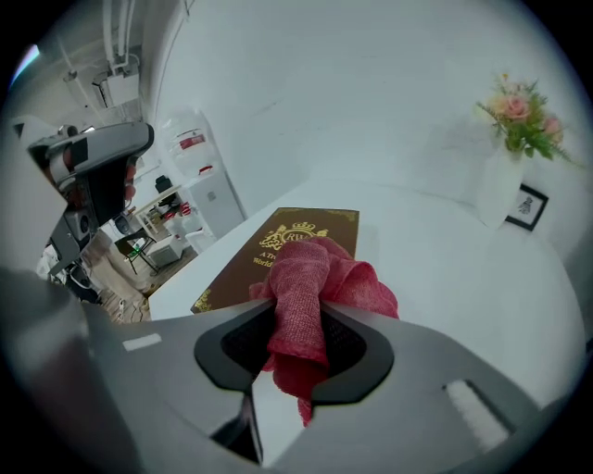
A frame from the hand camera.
1. What's the camera's distance to the book near <270, 255>?
Options: 17.5 cm | 8.1 cm | 5.5 cm | 11.9 cm
17.5 cm
2. What is the depth separation between pixel <400, 167> and pixel <327, 138>, the farther of the two?
Options: 3.8 cm | 7.7 cm
7.7 cm
3. Could you estimate how far the cloth near <319, 277> is from the camera?
Options: 4.8 cm | 9.9 cm
9.9 cm
4. What distance separates pixel <367, 243> from the cloth near <319, 277>?
Options: 8.4 cm | 15.0 cm
15.0 cm
5. Is pixel <367, 243> more in the foreground than pixel <312, 331>?
Options: Yes | No
No
